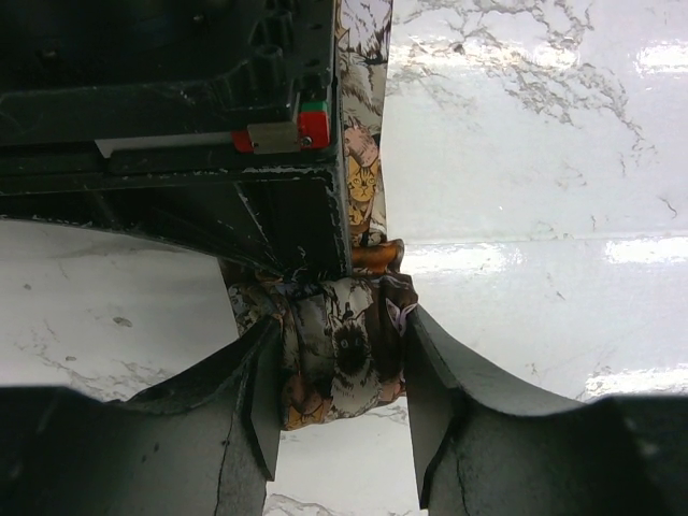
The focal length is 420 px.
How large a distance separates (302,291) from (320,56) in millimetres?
78

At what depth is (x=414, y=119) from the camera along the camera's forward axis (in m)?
0.163

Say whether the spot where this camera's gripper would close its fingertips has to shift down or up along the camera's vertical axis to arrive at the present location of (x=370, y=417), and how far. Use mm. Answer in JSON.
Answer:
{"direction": "down", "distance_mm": 55}

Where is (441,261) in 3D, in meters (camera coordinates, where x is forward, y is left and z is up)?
(0.181, -0.039, -0.001)

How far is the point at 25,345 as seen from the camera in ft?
0.561

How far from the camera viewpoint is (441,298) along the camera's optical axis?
0.185 m

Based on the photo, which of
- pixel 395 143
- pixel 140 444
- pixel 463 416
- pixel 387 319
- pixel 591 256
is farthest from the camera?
pixel 591 256

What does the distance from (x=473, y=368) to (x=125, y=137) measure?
8.3 cm

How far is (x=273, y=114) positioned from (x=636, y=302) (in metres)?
0.198

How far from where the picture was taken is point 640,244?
18.9cm

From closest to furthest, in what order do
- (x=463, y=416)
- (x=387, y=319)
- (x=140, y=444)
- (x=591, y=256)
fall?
(x=140, y=444)
(x=463, y=416)
(x=387, y=319)
(x=591, y=256)

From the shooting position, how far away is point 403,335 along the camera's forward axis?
0.461 feet

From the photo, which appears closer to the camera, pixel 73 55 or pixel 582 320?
pixel 73 55

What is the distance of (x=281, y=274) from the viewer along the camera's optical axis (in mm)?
147

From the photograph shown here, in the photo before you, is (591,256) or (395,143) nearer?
(395,143)

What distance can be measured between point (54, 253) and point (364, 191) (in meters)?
0.122

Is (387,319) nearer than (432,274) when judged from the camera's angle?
Yes

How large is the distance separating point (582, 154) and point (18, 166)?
18.9 cm

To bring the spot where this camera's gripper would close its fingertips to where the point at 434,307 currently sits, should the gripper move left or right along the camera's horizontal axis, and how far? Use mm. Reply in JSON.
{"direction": "right", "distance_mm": 39}

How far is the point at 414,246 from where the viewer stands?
6.99 inches

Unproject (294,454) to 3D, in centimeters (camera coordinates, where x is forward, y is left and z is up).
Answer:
(19.9, 2.7, -9.2)

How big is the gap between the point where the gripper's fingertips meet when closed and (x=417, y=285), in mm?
46

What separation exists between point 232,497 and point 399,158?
0.423 feet

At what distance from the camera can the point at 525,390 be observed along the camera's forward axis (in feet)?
0.249

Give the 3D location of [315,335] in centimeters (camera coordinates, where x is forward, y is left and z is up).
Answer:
(13.8, 1.1, -2.5)

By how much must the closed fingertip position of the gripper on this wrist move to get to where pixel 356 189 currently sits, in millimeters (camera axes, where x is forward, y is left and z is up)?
(10, -4, 45)

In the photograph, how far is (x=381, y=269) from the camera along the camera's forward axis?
15.8cm
